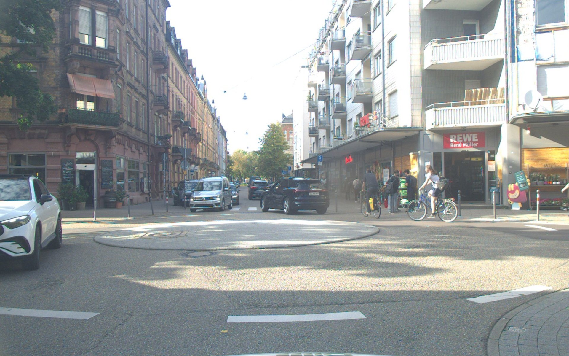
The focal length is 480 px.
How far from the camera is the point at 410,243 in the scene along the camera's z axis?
10619mm

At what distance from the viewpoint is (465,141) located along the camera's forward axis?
71.9 ft

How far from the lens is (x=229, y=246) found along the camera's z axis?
10284 mm

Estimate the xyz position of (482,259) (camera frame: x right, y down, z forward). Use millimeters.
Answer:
(3447, 1423, 8525)

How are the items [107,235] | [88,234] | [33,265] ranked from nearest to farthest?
[33,265]
[107,235]
[88,234]

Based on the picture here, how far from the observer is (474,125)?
21184 mm

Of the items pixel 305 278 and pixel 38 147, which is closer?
pixel 305 278

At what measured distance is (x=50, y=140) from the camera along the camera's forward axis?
86.3 ft

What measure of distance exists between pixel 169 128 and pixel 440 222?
39706mm

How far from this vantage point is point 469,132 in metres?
22.0

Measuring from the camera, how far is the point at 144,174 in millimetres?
37235

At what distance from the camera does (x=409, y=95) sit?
2307 centimetres

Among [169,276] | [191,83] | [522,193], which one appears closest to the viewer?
[169,276]

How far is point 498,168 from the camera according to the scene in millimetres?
21526

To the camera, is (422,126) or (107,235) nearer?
(107,235)

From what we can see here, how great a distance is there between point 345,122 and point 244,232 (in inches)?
1129

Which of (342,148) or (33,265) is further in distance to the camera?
(342,148)

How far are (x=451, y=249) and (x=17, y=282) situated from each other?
7848 mm

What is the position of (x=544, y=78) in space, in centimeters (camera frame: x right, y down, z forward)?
(1076, -388, 2014)

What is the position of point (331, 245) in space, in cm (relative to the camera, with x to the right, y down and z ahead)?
(93, 145, 1041)

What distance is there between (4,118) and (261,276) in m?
24.5

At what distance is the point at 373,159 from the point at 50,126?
63.4 ft

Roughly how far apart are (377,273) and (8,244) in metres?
5.92
